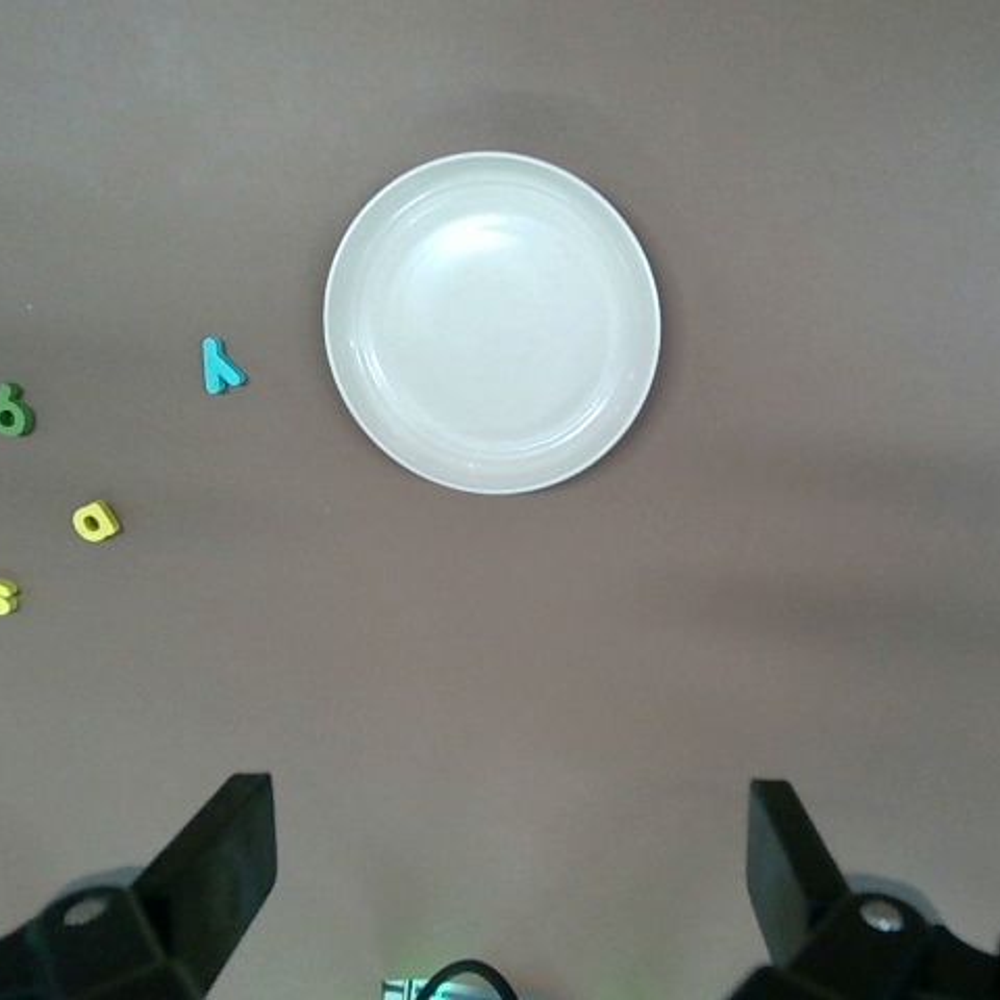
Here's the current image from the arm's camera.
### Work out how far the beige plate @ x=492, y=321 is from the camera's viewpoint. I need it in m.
About 0.493 meters.

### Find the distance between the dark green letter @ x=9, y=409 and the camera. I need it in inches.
The camera is 20.5 inches from the dark green letter @ x=9, y=409.

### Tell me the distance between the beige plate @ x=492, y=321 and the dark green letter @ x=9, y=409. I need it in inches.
Around 12.7 inches.

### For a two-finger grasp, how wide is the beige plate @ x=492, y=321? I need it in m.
I'd say 0.199 meters.

